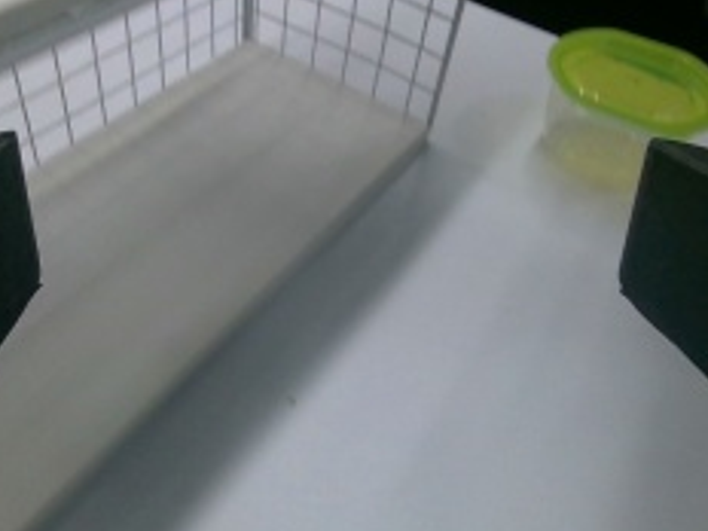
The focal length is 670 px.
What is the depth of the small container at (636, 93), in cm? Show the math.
Real size ≈ 9.7 cm
Opposite edges: (604, 185), (652, 40)
Size in the image = √((652 - 604)² + (185 - 40)²) = 153 px
Distance from the camera = focal length · real size / size in the image = 670 · 9.7 / 153 = 42.5 cm
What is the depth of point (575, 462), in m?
0.28
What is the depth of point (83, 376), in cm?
28.1
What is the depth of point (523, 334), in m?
0.33
